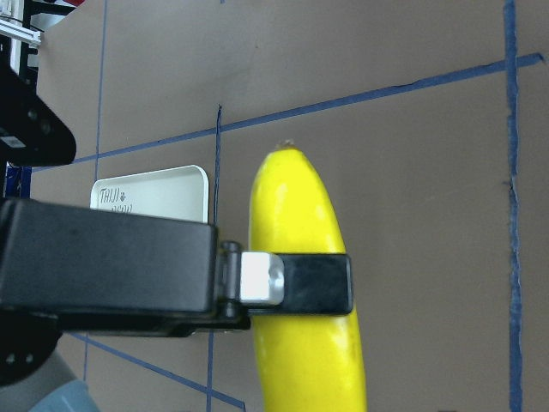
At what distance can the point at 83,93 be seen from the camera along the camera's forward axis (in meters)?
0.95

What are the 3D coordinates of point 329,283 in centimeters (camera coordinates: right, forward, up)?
(1.7, 12.6, -2.5)

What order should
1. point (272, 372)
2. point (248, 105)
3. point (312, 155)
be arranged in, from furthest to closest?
point (248, 105), point (312, 155), point (272, 372)

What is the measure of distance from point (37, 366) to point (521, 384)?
1.222ft

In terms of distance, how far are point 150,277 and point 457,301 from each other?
34.8cm

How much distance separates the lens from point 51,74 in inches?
42.82

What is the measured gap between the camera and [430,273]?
396 mm

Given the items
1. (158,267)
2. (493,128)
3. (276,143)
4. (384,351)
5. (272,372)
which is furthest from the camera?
(276,143)

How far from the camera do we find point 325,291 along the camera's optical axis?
0.413 ft

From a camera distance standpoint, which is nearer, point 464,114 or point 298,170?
point 298,170

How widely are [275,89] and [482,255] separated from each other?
334mm

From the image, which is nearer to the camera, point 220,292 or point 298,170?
point 220,292

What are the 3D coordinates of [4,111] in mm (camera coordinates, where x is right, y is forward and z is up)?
(-103, 150, 36)

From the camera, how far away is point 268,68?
0.56 metres

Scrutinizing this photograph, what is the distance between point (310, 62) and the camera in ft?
1.68

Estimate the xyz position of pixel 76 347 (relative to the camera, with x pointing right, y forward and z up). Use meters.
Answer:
(-0.439, 0.874, -0.315)

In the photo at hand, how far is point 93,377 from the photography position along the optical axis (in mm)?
817

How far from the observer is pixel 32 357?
12.3 centimetres

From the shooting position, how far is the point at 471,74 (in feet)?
1.26

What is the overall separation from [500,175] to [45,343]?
0.37 meters

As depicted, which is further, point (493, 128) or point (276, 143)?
point (276, 143)

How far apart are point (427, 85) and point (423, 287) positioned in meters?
0.21

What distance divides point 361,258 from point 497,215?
14.4cm
